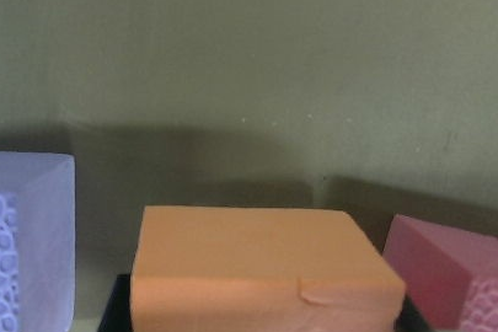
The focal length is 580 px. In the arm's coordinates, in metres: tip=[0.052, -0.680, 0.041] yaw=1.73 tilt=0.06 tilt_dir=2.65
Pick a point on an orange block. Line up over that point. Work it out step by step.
Orange block: at (267, 309)
Where the gripper would land: (256, 290)
Gap right in the image ≈ -0.001 m
Gap up in the image ≈ 0.008 m (measured parallel to the ground, though from here the point appears below the landing spot)
Image right, in the arm's axes = (cos(yaw), sin(yaw)) = (cos(1.73), sin(1.73)) = (-0.159, 0.987)
Image up, in the arm's axes = (-sin(yaw), cos(yaw)) = (-0.987, -0.159)
Move = gap right × image right + gap up × image up = -0.001 × (-0.159, 0.987) + 0.008 × (-0.987, -0.159) = (-0.008, -0.002) m
New position = tip + move = (0.052, -0.680) + (-0.008, -0.002) = (0.044, -0.682) m
Distance to move = √((-0.008)² + (-0.002)²) = 0.008 m
Lined up before moving (within 0.02 m)? 0.008 < 0.02, so yes
